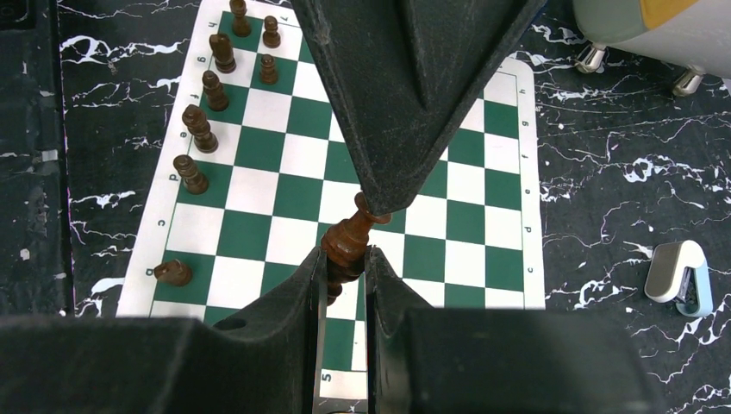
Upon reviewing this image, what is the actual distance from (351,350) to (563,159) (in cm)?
27.7

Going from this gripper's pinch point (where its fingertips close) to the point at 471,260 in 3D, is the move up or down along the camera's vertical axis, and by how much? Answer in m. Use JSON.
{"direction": "down", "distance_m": 0.025}

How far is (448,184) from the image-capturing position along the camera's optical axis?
33.8 cm

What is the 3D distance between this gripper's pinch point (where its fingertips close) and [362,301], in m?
0.153

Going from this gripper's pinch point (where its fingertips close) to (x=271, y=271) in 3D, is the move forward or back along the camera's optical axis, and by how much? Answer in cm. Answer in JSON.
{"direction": "forward", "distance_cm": 13.8}

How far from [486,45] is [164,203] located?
27.0cm

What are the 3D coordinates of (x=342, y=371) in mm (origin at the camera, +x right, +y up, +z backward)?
(-17, -119, -277)

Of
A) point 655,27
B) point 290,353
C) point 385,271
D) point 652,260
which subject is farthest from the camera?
point 652,260

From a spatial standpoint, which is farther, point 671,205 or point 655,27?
point 671,205

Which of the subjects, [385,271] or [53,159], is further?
[53,159]

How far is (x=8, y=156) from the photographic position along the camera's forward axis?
0.901 ft

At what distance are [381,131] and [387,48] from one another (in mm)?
21

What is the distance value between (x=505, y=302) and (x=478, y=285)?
2.7 cm

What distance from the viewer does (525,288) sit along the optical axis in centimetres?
32.6

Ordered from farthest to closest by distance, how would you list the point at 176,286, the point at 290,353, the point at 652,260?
the point at 652,260
the point at 176,286
the point at 290,353

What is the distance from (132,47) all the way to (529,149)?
371 mm

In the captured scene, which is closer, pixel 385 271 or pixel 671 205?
pixel 385 271

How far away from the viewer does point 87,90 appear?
0.298 meters

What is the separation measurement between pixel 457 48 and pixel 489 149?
0.929 ft

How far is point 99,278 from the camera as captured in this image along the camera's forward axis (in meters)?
0.264

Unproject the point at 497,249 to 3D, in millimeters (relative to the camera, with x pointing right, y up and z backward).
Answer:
(116, -34, -330)

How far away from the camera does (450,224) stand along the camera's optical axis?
32.7 cm

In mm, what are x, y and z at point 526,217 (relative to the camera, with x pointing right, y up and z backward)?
(148, -6, -344)

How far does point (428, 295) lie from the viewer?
307 mm

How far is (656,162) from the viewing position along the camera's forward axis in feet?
1.302

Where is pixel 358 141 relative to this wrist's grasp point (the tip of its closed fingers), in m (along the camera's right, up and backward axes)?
(0.006, 0.036, 0.048)

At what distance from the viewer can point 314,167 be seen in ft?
1.036
